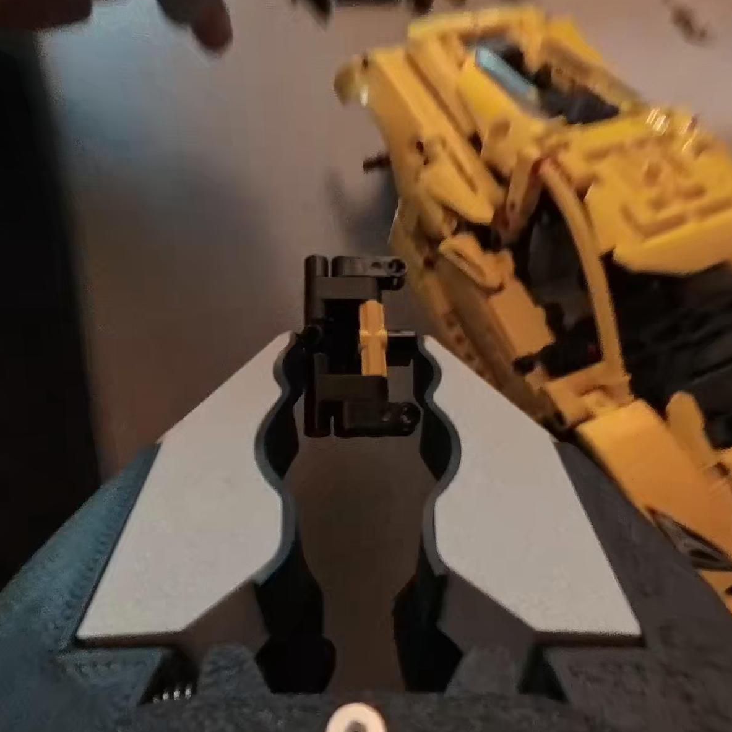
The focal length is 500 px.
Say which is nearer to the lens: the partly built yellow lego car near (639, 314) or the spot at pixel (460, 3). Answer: the partly built yellow lego car near (639, 314)
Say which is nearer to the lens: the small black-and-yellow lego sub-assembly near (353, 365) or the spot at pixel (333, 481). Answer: the small black-and-yellow lego sub-assembly near (353, 365)
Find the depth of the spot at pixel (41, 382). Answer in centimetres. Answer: 16.2 centimetres
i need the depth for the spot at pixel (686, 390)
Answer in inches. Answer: 6.3 inches
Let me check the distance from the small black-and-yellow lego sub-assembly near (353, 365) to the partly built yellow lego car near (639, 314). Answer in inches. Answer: 4.1 inches
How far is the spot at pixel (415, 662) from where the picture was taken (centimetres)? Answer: 15.1 centimetres
